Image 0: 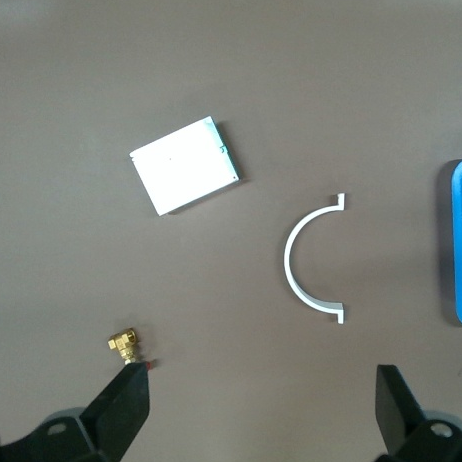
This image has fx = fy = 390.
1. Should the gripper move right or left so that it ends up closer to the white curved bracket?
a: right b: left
a
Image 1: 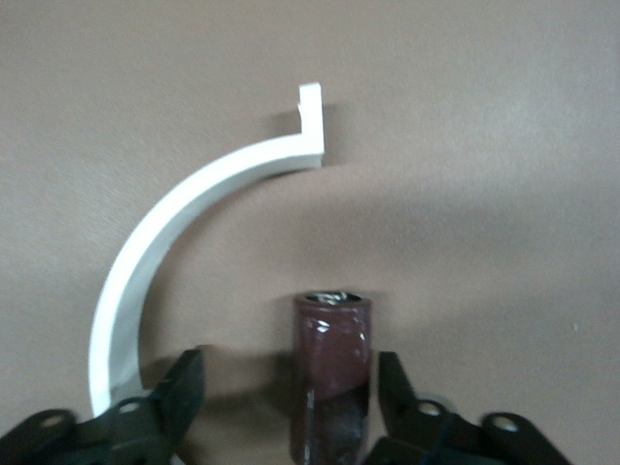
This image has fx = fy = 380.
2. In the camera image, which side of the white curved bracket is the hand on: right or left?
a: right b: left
a
